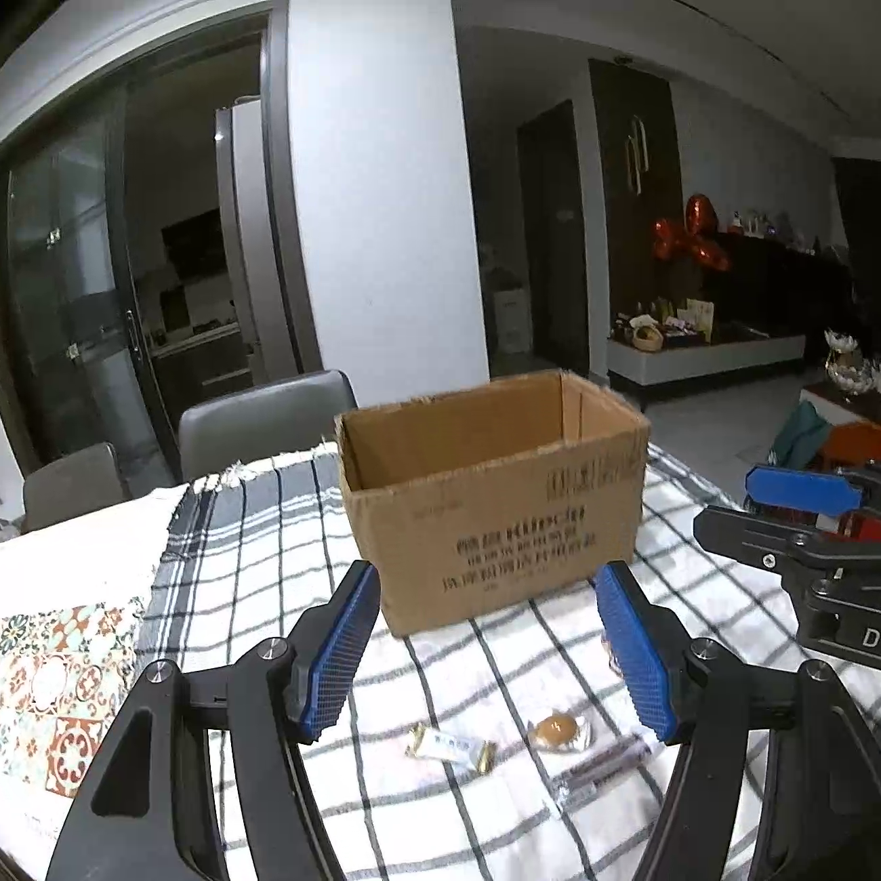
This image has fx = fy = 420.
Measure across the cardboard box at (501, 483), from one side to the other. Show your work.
True span ≈ 20.3 cm
Opposite edges: (475, 387), (533, 597)
Span in pixels = √((533 - 475)² + (597 - 387)²) = 218 px
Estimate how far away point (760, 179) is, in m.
2.247
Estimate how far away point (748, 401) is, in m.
2.444
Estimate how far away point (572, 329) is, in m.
2.982
